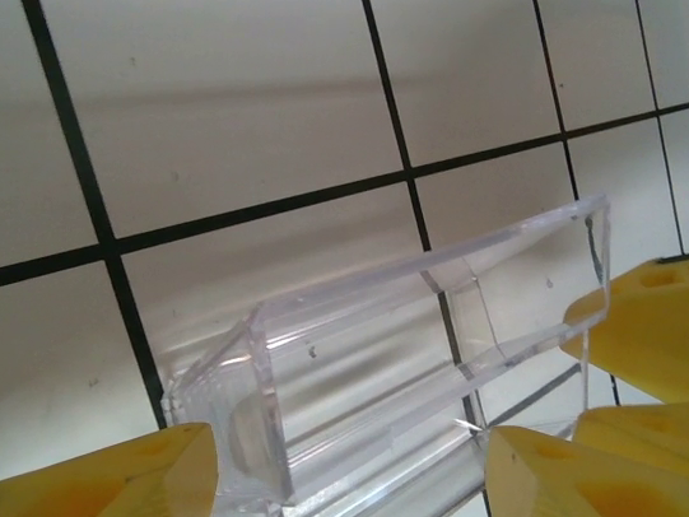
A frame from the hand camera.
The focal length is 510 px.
Do you think the spot at pixel x=247, y=32 or the spot at pixel x=660, y=241 is closer to the camera?
Answer:
The spot at pixel x=247, y=32 is nearer the lens.
what depth is the spot at pixel x=675, y=380 at
I need it in centimetres.
Answer:
The depth is 13.7 cm.
what is distance between the spot at pixel x=285, y=289 and the spot at pixel x=657, y=63
I need it in centimetres.
Answer:
I'd say 27.4 cm.
Give me the direct distance from the spot at pixel x=548, y=181 to the spot at pixel x=247, y=32. I need it in centimetres.
Answer:
I get 14.4 cm.
how far away is the spot at pixel x=194, y=481 from the spot at pixel x=660, y=241
I need it in centimetres.
Answer:
Estimated: 28.6 cm.
I need to know which is nearer the camera, the spot at pixel x=657, y=63 or the spot at pixel x=285, y=289.
Answer:
Pretty sure it's the spot at pixel x=285, y=289.
Estimate how far from the lens the spot at pixel x=548, y=181 is. I need it in centimetres.
Answer:
Close to 22.2 cm.
